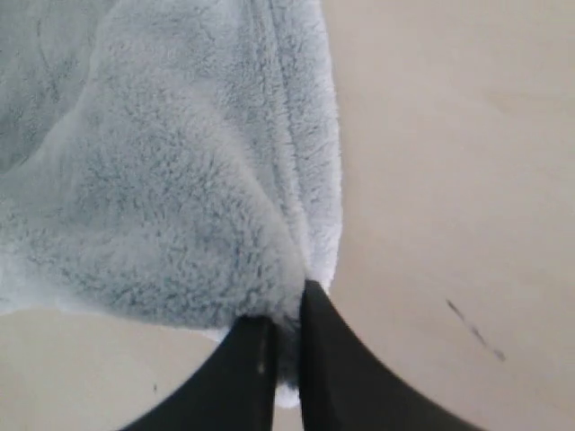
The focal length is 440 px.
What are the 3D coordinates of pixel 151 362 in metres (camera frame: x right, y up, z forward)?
(-0.061, -0.075, 0.201)

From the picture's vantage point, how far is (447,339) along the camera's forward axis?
0.434ft

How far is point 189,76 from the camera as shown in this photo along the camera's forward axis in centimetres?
15.4

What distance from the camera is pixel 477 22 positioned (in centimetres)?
12.7

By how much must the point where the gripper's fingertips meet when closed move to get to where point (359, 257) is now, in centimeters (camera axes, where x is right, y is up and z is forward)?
(2.5, 1.2, 2.6)

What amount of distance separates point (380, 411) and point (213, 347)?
0.423 ft

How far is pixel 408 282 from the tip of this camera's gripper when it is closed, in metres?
0.043

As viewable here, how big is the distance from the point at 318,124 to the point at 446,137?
3.9 cm

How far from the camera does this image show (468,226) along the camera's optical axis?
128mm

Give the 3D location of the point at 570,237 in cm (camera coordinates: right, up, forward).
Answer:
(7.4, -1.1, 11.6)

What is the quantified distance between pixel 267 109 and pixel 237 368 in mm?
89

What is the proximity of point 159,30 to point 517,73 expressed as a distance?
120 millimetres

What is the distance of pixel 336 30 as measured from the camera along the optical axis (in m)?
0.148

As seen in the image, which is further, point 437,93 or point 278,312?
point 437,93

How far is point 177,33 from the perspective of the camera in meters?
0.160

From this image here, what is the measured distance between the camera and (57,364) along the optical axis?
240 millimetres

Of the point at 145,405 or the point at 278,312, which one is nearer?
the point at 278,312

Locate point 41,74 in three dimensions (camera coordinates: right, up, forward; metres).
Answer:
(-0.106, 0.053, 0.194)

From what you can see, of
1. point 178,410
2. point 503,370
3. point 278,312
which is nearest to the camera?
point 178,410

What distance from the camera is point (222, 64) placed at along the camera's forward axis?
5.95 inches

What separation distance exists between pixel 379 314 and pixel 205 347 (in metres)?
0.078

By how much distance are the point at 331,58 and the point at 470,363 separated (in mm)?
103

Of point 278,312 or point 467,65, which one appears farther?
point 467,65

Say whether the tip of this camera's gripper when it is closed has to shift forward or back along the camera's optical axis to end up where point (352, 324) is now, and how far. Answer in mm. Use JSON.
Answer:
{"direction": "forward", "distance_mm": 28}

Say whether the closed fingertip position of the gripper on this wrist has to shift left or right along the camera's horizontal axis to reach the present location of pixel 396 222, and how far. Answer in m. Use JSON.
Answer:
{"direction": "right", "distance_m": 0.035}

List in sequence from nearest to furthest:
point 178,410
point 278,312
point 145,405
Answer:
point 178,410 < point 278,312 < point 145,405

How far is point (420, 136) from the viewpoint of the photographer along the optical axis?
0.135 m
